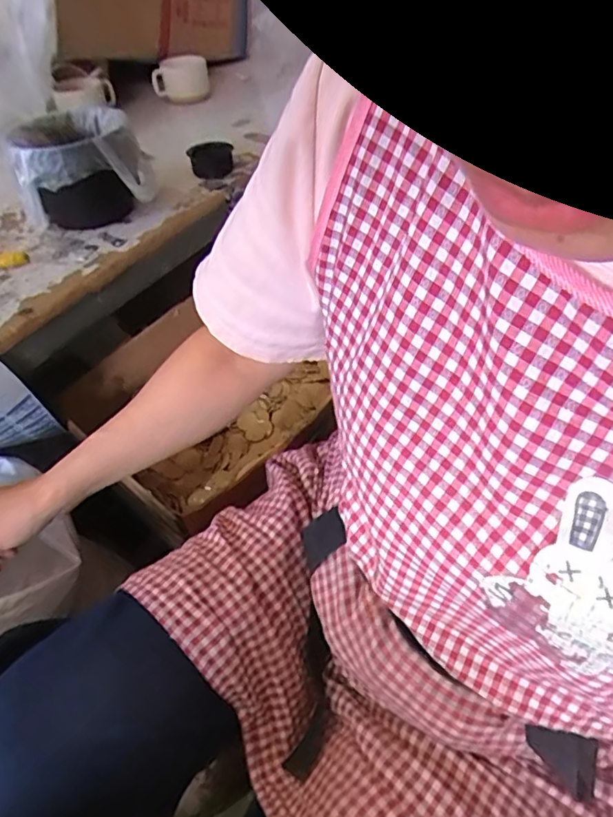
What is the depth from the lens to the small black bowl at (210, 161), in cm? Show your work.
Edges: (186, 154), (233, 154)
Physical size parallel to the image plane ~ 6.9 cm
Apparent size = 233 - 186 = 47 px
Focal length ~ 540 px
Depth = focal length * physical size / apparent size = 540 * 6.9 / 47 = 79.3 cm
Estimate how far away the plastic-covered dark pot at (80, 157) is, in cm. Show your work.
Edges: (19, 192), (148, 157)
Physical size parallel to the image plane ~ 17.3 cm
Apparent size = sqrt((148 - 19)**2 + (192 - 157)**2) = 134 px
Depth = focal length * physical size / apparent size = 540 * 17.3 / 134 = 69.7 cm
